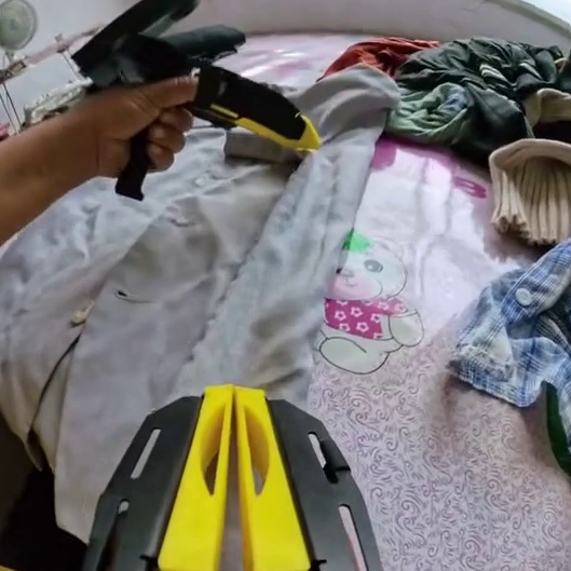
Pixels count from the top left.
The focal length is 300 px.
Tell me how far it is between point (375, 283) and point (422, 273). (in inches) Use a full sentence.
The segment joining point (375, 283) and point (422, 273) has a length of 1.7 in.

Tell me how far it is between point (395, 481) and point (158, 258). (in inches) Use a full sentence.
The segment joining point (395, 481) and point (158, 258) has a length of 9.2 in.

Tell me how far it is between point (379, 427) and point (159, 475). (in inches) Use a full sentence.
The segment joining point (379, 427) and point (159, 475) has a length of 5.1 in.

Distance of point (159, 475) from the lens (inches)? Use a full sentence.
In camera coordinates, point (159, 475) has a depth of 2.4 in.

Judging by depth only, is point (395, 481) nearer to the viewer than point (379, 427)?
Yes.

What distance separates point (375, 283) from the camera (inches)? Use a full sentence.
The range from the camera to point (375, 283) is 8.9 in.

